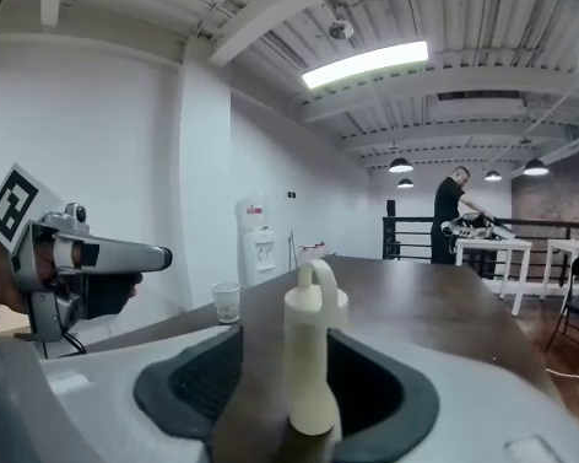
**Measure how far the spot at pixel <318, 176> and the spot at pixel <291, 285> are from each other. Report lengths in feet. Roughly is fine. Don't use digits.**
ten feet

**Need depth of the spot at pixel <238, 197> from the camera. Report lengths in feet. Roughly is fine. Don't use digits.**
seven feet

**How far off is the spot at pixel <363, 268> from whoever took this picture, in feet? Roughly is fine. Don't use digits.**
three feet

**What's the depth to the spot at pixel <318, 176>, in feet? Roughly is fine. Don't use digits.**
twelve feet

